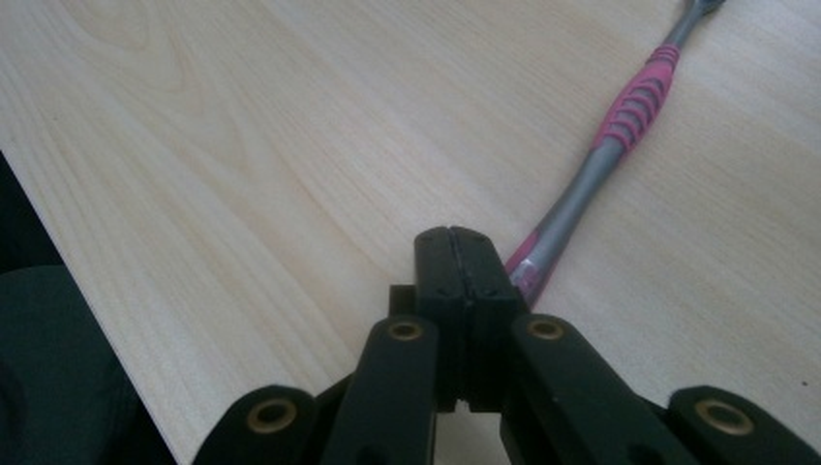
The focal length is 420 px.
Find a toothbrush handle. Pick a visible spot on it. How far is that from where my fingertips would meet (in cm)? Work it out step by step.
Where the fingertips would meet: at (442, 256), depth ≈ 11.2 cm
Toothbrush handle: at (634, 111), depth ≈ 13.2 cm
Ahead = object depth - fingertip depth = 13.2 - 11.2 = 2.0 cm
Right of the fingertips ≈ 6.2 cm
Down from the fingertips ≈ -4.5 cm
Total distance = sqrt(ahead^2 + right^2 + down^2) = sqrt(2.0^2 + 6.2^2 + (-4.5)^2) = 7.9 cm
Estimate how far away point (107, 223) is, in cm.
13.7
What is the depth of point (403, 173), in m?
0.137
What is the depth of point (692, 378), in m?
0.108
